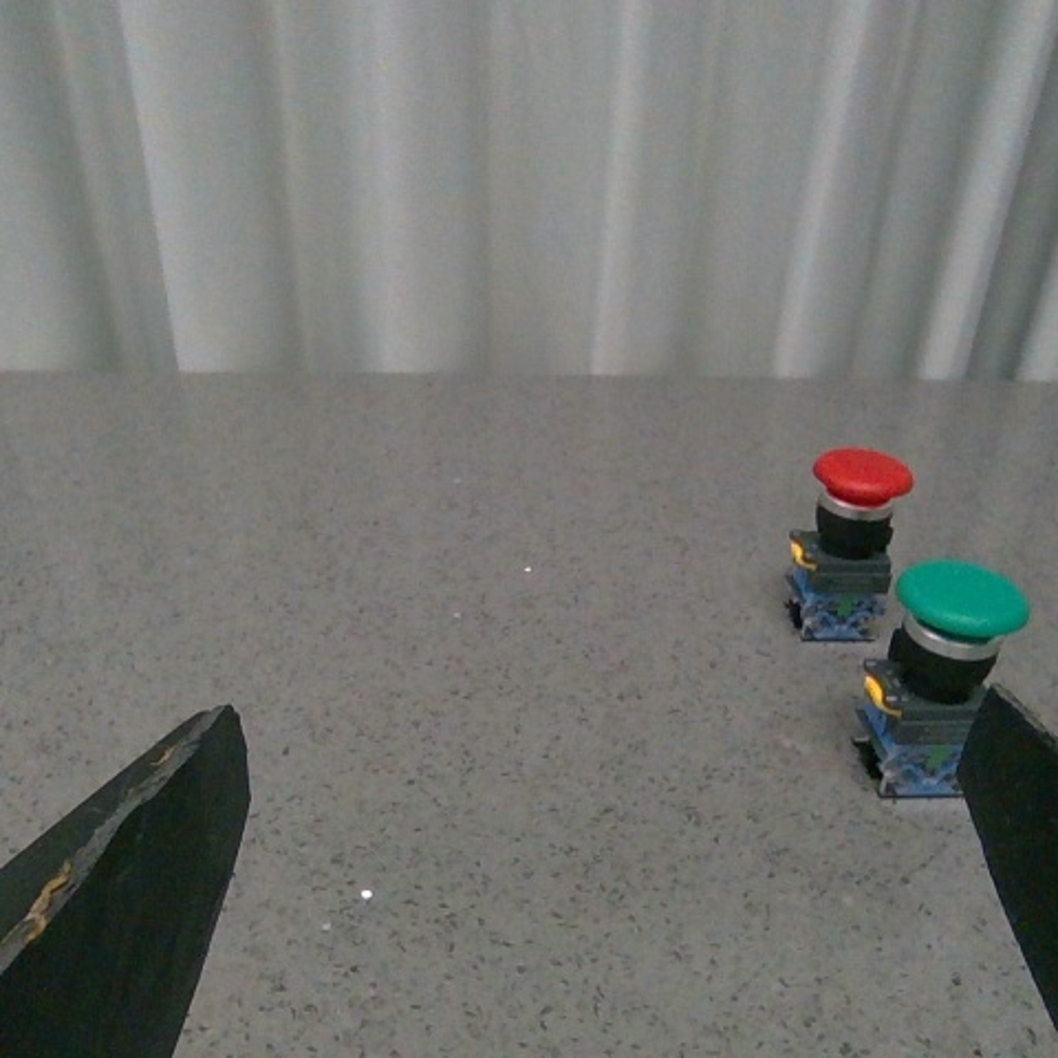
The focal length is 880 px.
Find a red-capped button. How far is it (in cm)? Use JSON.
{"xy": [856, 474], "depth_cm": 34.5}
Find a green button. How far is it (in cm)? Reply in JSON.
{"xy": [964, 600], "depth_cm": 26.9}
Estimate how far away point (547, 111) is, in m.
0.609
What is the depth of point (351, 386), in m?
0.662
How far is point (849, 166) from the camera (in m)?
0.609
